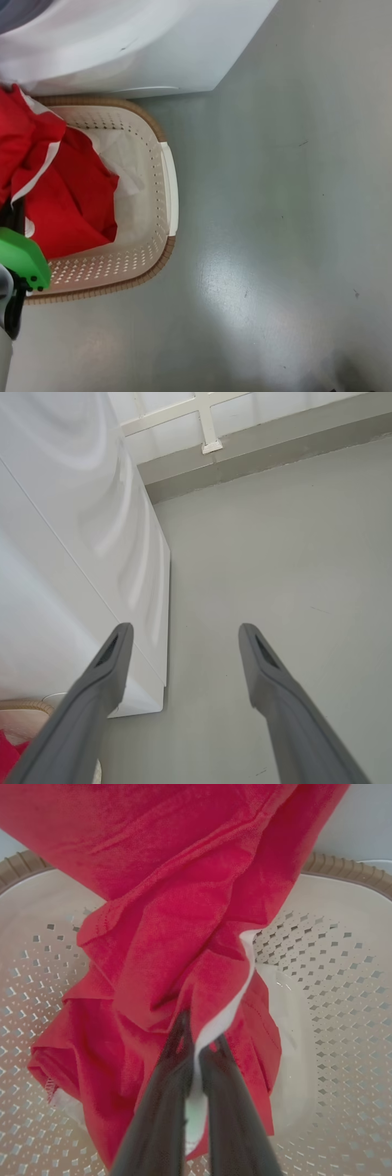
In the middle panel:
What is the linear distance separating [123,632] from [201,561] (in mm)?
633

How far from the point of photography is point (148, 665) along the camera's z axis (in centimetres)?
39.8

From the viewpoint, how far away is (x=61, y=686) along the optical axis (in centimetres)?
33.8

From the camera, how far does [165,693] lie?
468 millimetres

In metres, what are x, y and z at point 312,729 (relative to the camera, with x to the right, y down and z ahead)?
(0.028, 0.034, 0.064)

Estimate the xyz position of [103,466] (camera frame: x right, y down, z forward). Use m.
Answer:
(-0.138, -0.180, 0.401)

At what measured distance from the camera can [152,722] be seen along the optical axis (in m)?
0.433

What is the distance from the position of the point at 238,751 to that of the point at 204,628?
24.6 cm

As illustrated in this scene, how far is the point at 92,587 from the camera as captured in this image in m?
0.289

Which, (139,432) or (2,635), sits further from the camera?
(139,432)

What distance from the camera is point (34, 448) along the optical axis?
0.798ft

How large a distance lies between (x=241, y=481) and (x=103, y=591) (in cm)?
83.9

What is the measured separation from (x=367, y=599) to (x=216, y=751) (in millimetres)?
384

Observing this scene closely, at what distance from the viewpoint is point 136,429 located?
3.347ft

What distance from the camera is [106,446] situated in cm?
43.7

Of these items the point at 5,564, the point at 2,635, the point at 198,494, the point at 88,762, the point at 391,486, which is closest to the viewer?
the point at 88,762

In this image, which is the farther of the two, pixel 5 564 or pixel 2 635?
pixel 2 635

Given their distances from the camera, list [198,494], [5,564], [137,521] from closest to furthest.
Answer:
[5,564] → [137,521] → [198,494]

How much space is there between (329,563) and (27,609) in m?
0.580

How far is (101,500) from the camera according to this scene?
36.4 cm

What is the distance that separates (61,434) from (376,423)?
102.9cm

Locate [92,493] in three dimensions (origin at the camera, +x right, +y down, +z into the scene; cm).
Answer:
(-13.2, -12.1, 34.1)
